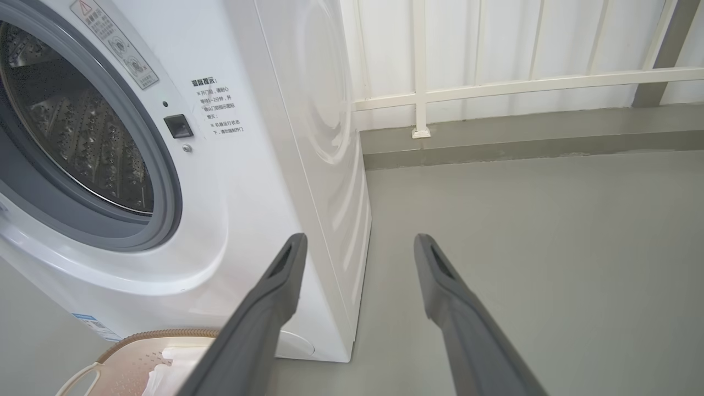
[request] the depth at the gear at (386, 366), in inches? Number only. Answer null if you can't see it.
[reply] null
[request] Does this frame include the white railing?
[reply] Yes
